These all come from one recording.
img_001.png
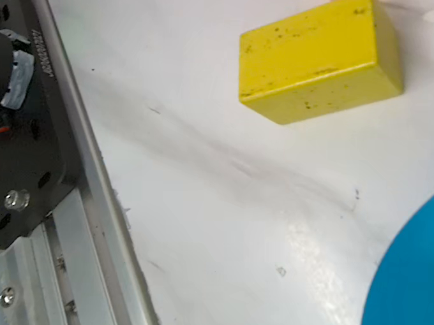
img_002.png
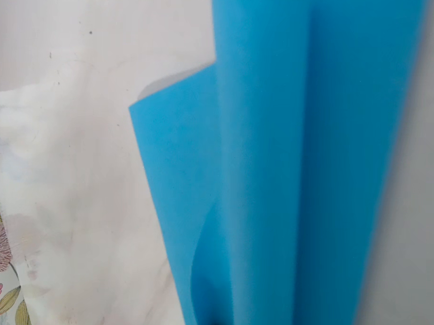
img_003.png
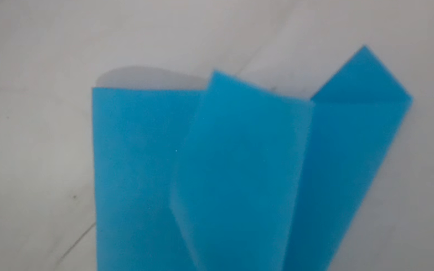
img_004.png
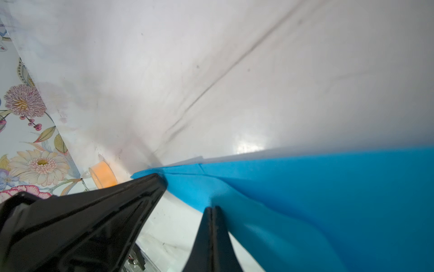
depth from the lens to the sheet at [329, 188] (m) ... 0.050
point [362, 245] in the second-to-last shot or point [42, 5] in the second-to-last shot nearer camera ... point [362, 245] in the second-to-last shot
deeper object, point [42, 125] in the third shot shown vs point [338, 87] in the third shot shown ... point [42, 125] in the third shot shown
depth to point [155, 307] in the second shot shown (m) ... 0.125
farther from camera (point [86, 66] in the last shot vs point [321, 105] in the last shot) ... point [86, 66] in the last shot
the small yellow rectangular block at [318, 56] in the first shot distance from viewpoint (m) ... 0.152
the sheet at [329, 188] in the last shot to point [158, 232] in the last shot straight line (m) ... 0.206
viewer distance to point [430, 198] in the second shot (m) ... 0.046
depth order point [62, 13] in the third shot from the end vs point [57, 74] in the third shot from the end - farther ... point [57, 74] in the third shot from the end
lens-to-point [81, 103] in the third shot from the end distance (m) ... 0.136
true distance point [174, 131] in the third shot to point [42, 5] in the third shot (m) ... 0.053
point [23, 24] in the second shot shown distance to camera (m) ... 0.182
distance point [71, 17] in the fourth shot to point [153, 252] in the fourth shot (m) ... 0.309
